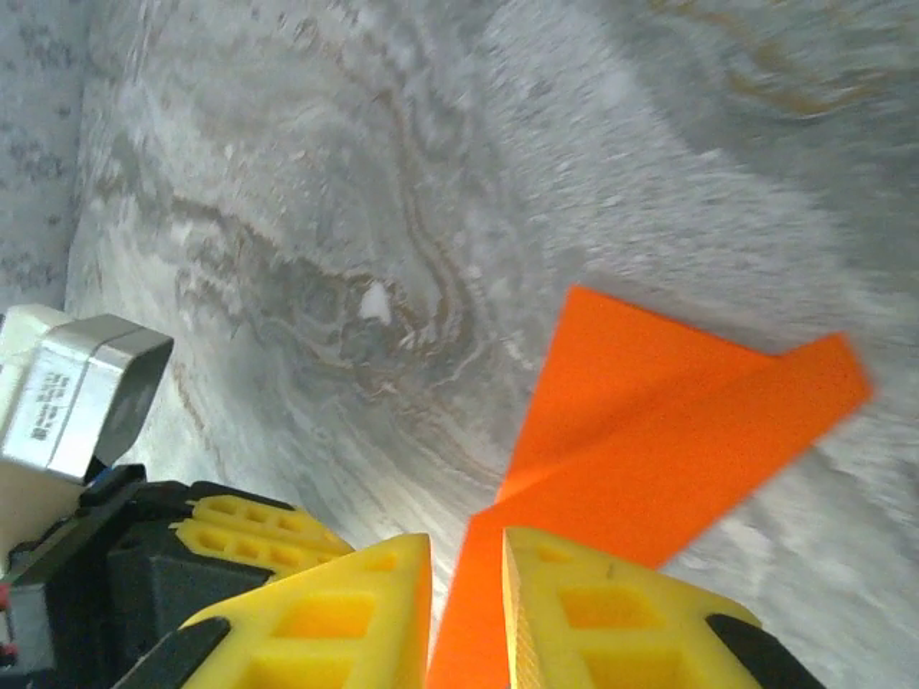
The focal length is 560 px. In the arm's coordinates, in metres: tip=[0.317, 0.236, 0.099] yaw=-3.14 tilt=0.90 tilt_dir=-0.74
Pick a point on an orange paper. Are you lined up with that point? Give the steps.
Orange paper: at (658, 419)
Where the gripper would land, going straight down: (665, 497)
Gap right in the image ≈ -0.001 m
Gap up in the image ≈ 0.020 m
Image right, in the arm's axes = (cos(yaw), sin(yaw)) = (cos(-3.14), sin(-3.14)) = (-1.000, -0.002)
Image up, in the arm's axes = (-sin(yaw), cos(yaw)) = (0.002, -1.000)
Move = gap right × image right + gap up × image up = -0.001 × (-1.000, -0.002) + 0.020 × (0.002, -1.000) = (0.001, -0.020) m
Goal = tip + move = (0.317, 0.236) + (0.001, -0.020) = (0.318, 0.216) m
Length of the move = √(0.001² + (-0.020)²) = 0.02002 m
Lined up (within 0.02 m)? 0.02002 ≥ 0.02, so no
